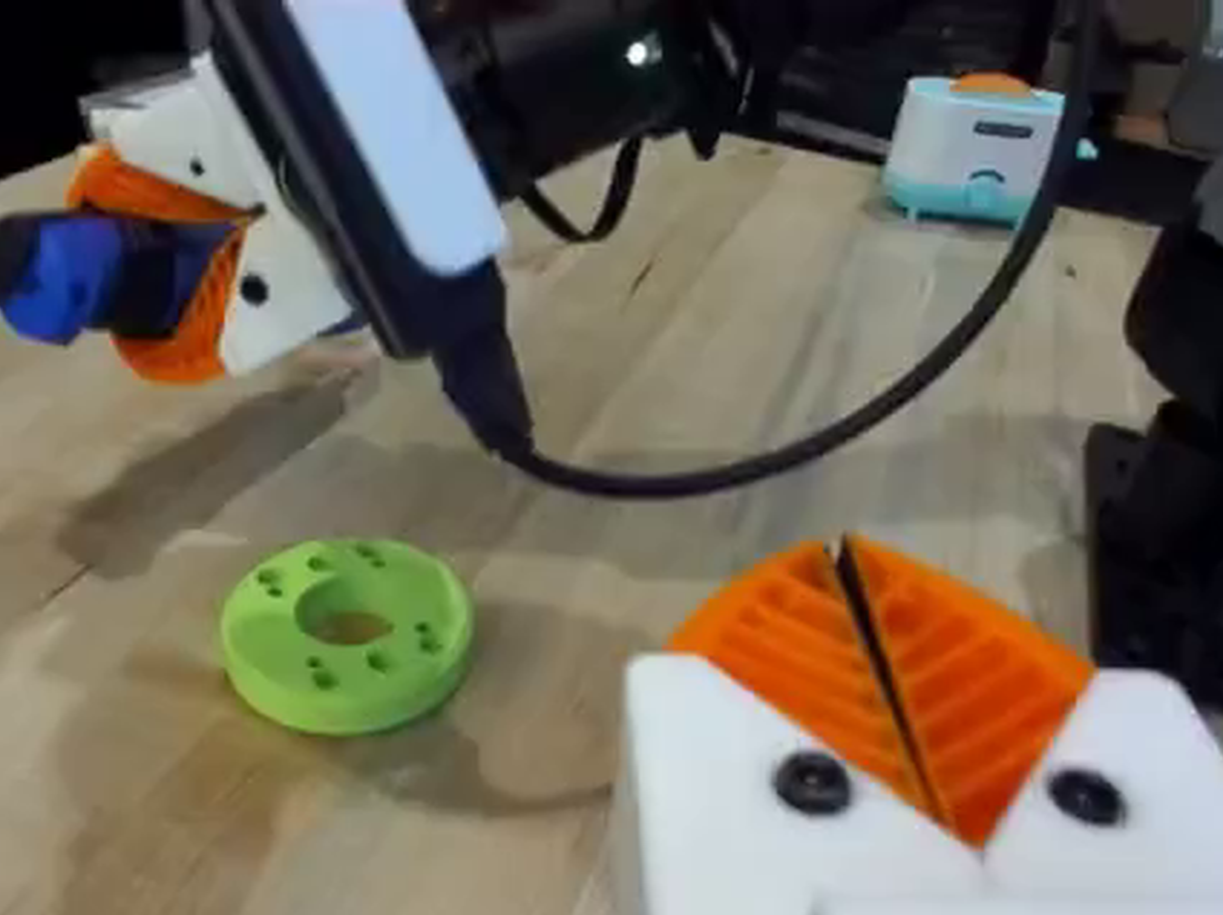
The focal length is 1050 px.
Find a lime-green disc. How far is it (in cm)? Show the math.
Location: (346, 617)
Edges: (223, 638), (470, 638)
Apparent span = 470 - 223 = 247 px
Physical span ≈ 8.4 cm
Depth = focal length * physical span / apparent span = 1050 * 8.4 / 247 = 35.7 cm
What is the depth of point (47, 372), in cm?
51.2
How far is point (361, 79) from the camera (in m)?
0.202
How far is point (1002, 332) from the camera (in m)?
0.666
